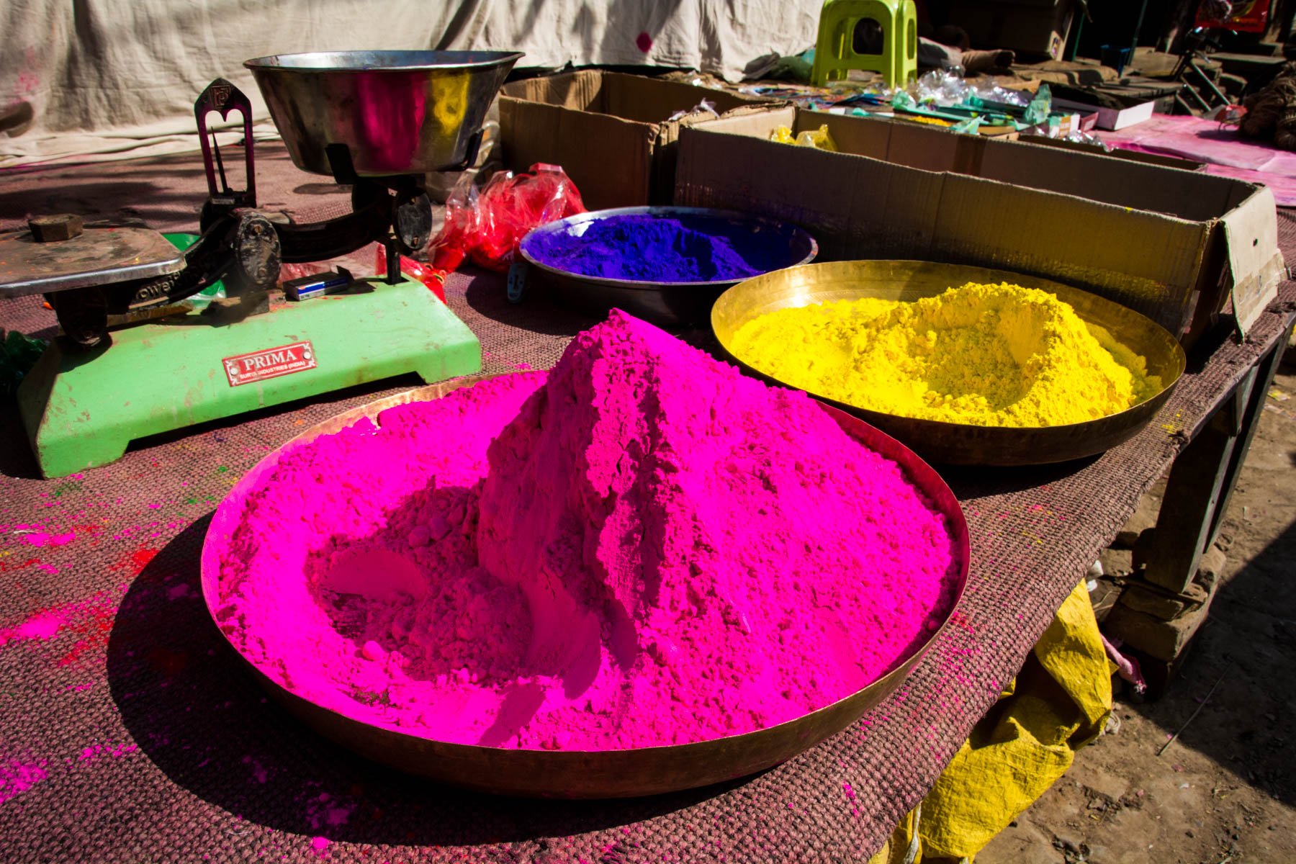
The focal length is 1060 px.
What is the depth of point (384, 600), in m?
0.631
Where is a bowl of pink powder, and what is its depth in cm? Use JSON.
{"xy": [586, 570], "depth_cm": 57.3}
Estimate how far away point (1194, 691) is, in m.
1.319
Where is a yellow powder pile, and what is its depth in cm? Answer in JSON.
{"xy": [952, 356], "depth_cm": 87.3}
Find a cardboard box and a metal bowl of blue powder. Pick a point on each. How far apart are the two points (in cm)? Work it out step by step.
Cardboard box: at (1002, 212), depth ≈ 102.9 cm
Metal bowl of blue powder: at (657, 259), depth ≈ 110.7 cm
Gap in the image plane ≈ 33.5 cm
Depth gap = 110.7 - 102.9 = 7.8 cm
Distance = sqrt(gap in the image plane^2 + depth gap^2) = sqrt(33.5^2 + 7.8^2) = 34.4 cm
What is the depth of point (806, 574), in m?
0.601
